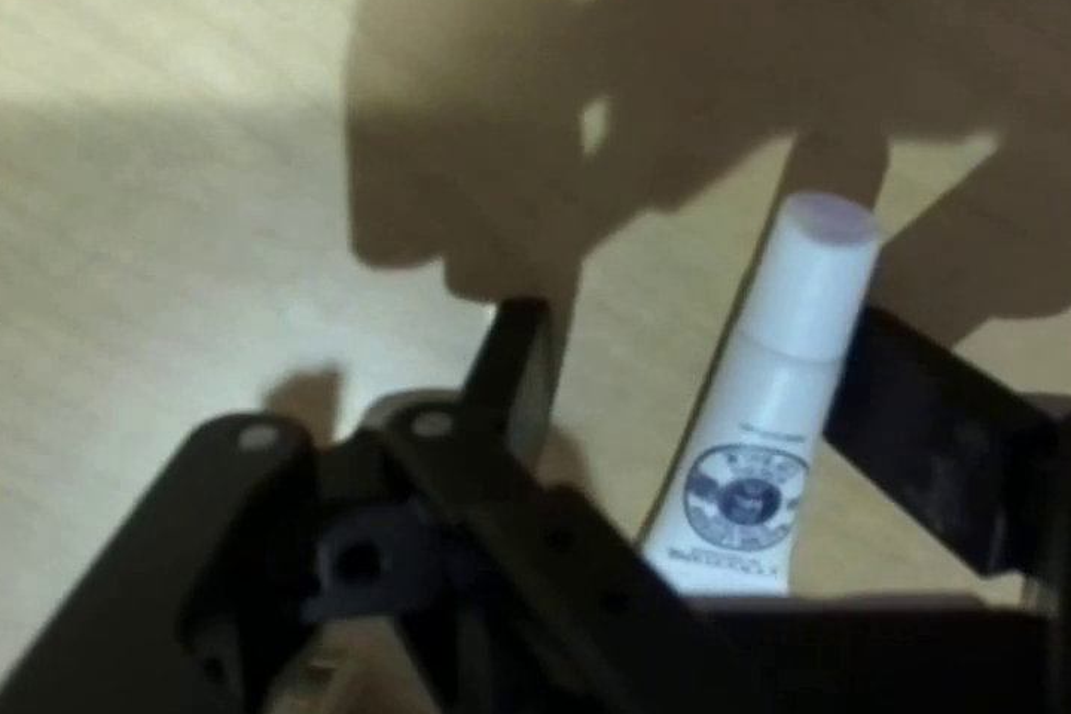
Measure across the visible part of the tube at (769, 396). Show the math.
Actual span ≈ 1.7 cm
Edges: (708, 379), (830, 413)
Span in pixels = √((830 - 708)² + (413 - 379)²) = 127 px
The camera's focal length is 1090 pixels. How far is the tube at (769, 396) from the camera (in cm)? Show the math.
Distance from the camera = focal length · actual span / span in pixels = 1090 · 1.7 / 127 = 14.6 cm
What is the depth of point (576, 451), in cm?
17.2
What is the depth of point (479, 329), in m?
0.16
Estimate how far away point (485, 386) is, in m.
0.13
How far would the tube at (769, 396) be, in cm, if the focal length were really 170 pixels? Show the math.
Distance from the camera = focal length · actual span / span in pixels = 170 · 1.7 / 127 = 2.3 cm
